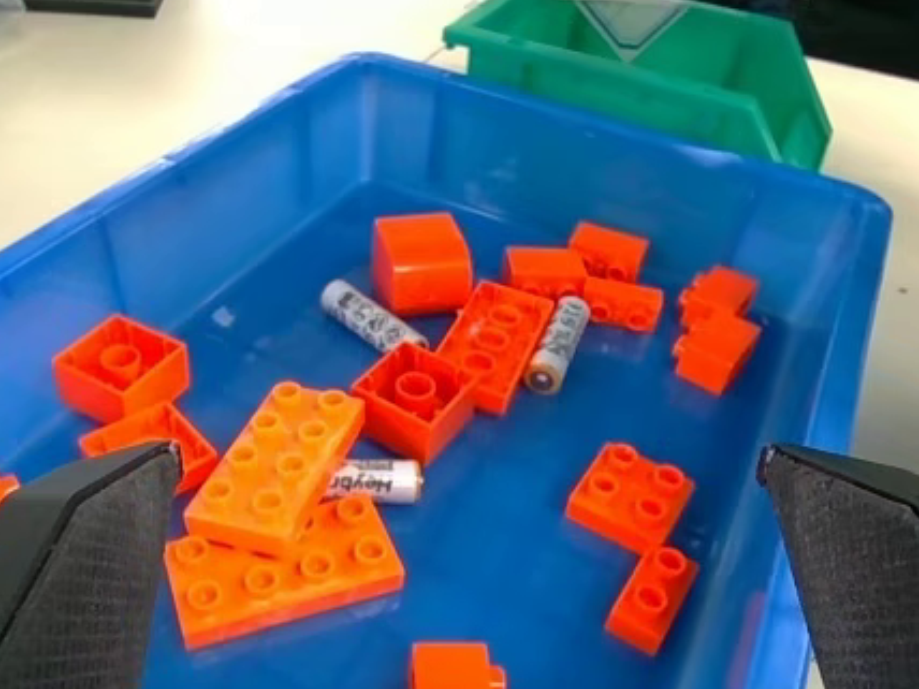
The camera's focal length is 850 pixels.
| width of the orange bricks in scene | 3 centimeters |
